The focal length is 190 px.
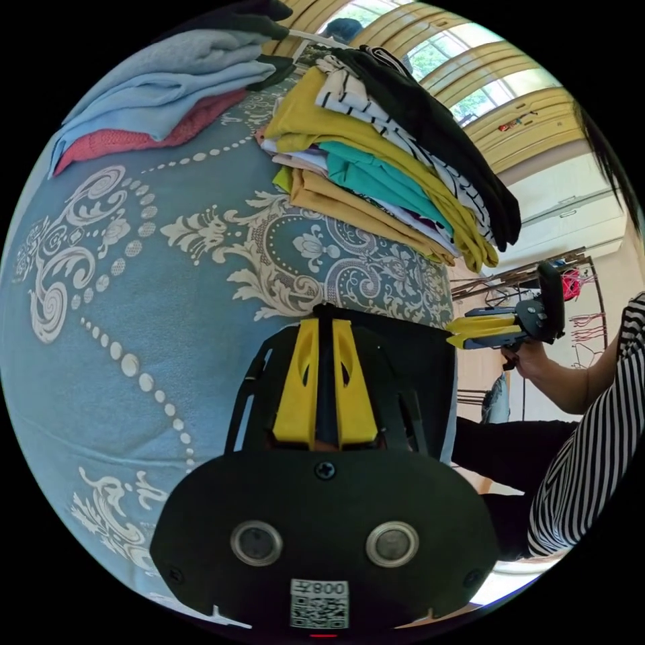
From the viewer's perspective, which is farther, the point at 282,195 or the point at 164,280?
the point at 282,195

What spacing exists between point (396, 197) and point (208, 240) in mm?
277

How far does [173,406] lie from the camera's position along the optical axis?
15.0cm

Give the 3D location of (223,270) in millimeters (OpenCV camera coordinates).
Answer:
(-116, -66, 191)

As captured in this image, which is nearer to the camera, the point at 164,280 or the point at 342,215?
the point at 164,280

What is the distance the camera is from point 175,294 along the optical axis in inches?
6.45

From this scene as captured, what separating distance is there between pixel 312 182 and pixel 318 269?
135 millimetres

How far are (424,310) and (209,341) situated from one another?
0.369 m

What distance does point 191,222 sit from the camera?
0.577 feet

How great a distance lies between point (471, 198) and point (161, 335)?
458 mm

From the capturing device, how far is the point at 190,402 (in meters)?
0.159

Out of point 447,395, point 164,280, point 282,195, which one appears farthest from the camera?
point 447,395

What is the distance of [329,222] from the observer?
27.1 cm

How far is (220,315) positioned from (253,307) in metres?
0.038

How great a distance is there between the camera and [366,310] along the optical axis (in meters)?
0.281

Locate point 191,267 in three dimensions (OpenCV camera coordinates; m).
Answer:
(-0.151, -0.069, 0.174)

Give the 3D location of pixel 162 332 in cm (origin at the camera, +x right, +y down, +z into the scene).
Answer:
(-17.0, 0.5, 15.4)

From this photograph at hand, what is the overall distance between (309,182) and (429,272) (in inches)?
12.36

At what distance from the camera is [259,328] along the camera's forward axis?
20.4 cm

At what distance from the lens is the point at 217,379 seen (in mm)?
176

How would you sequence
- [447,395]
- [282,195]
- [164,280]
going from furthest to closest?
[447,395]
[282,195]
[164,280]

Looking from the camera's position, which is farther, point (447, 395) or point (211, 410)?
point (447, 395)

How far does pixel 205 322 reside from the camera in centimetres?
17.7
